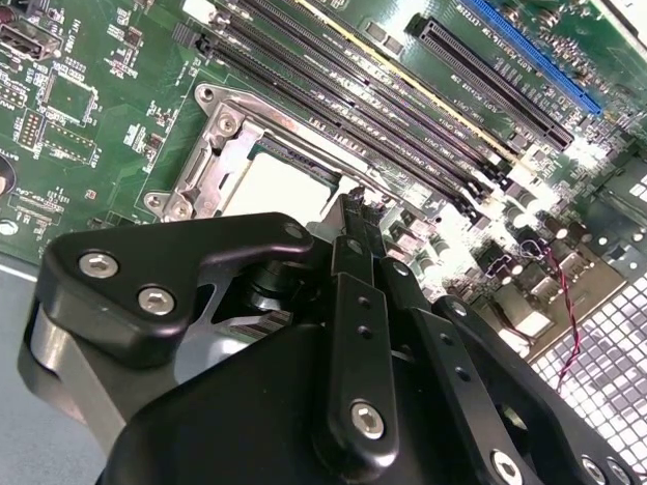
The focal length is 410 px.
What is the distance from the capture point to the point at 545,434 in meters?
0.087

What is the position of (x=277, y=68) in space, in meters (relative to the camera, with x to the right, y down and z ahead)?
(-0.018, -0.069, 0.162)

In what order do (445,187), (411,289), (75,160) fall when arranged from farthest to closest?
(445,187) → (75,160) → (411,289)

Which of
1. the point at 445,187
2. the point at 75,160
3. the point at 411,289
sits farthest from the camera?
the point at 445,187

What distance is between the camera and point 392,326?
0.108 meters

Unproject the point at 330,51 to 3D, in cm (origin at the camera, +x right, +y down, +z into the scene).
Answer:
(0.3, -7.5, 16.0)

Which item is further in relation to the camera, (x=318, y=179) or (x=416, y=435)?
(x=318, y=179)

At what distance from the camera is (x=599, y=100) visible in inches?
6.52

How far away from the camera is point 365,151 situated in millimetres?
186

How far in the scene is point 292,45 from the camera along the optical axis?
15.8cm

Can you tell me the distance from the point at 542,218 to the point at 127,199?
210mm

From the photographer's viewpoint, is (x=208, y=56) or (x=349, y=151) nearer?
(x=208, y=56)

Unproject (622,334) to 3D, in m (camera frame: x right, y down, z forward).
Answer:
(0.143, 0.044, 0.195)

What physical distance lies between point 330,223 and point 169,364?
8.9 cm

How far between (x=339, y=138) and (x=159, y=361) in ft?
0.440

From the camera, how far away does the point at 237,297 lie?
10.9 centimetres

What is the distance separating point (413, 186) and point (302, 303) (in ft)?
0.363

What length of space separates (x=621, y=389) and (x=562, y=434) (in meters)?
0.138

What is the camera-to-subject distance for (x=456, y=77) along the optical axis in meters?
0.173

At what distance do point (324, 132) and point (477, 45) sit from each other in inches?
2.84

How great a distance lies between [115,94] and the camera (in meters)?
0.163

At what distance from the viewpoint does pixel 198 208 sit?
0.611 feet
